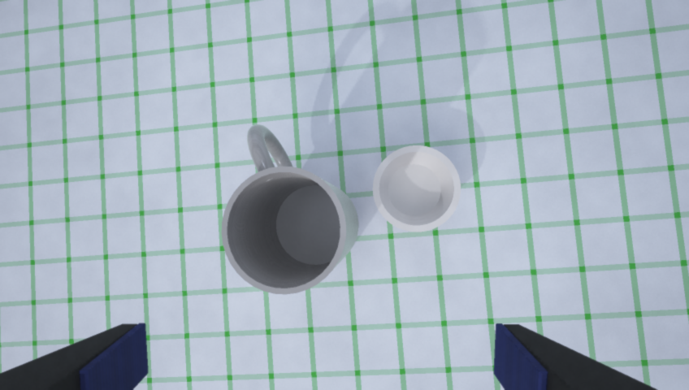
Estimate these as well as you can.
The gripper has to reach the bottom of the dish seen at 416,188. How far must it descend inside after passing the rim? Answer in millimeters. 16 mm.
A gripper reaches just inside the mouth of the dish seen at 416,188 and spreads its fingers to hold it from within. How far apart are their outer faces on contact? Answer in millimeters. 50 mm.
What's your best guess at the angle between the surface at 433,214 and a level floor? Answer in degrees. 68°.
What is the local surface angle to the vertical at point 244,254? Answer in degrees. 0°.
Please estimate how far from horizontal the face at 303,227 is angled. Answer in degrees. 0°.
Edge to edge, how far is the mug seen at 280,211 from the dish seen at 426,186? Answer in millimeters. 16 mm.
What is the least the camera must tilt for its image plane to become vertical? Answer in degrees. 83°.
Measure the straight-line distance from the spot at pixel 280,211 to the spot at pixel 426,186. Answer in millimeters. 109 mm.
